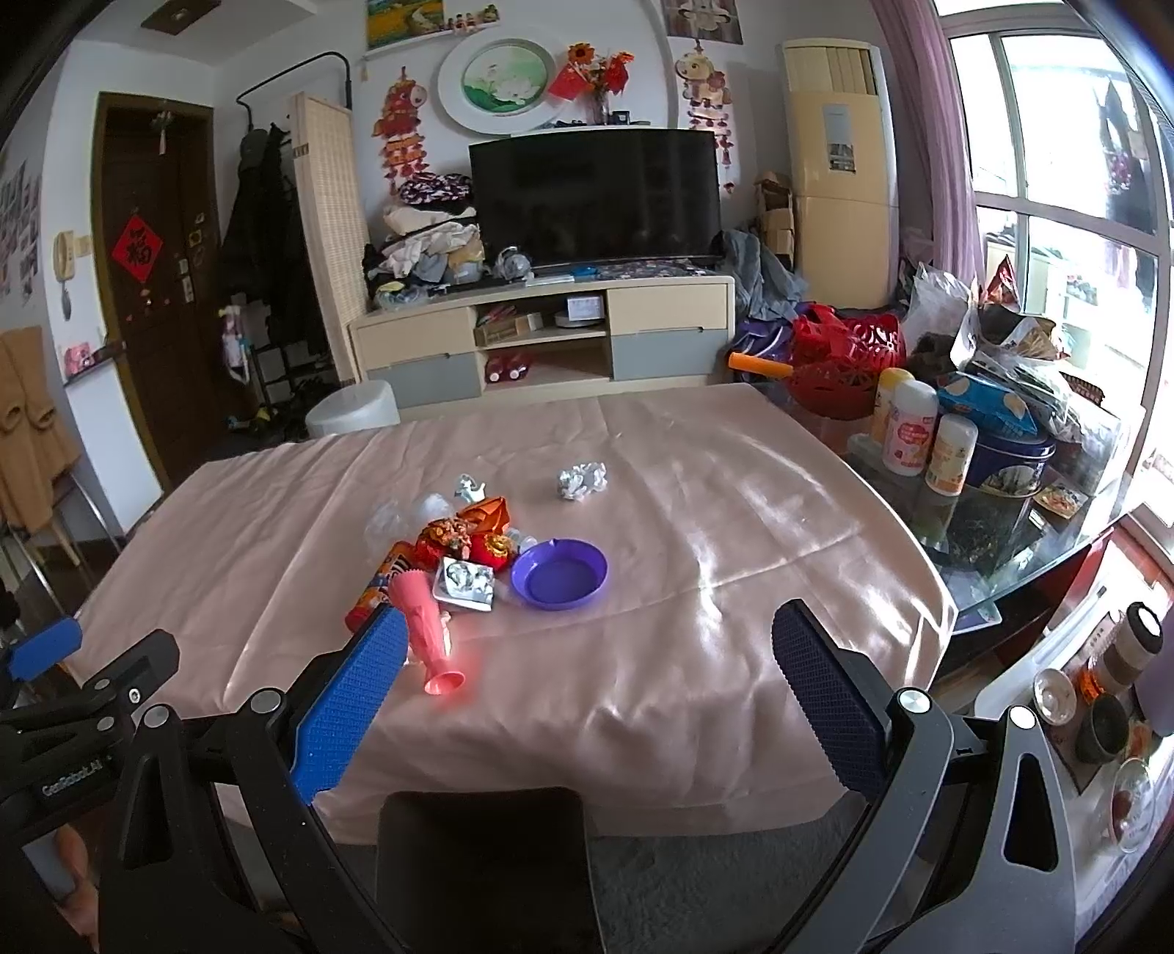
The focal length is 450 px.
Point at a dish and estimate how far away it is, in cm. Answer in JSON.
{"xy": [558, 574], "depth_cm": 36.3}
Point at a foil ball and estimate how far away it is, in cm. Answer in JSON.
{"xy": [582, 481], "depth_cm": 45.4}
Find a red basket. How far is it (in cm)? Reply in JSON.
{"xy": [844, 375], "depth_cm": 49.6}
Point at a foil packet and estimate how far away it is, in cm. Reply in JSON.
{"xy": [463, 582], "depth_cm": 31.2}
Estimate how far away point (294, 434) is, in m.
1.73
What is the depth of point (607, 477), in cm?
48.6
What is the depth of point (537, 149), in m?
1.54
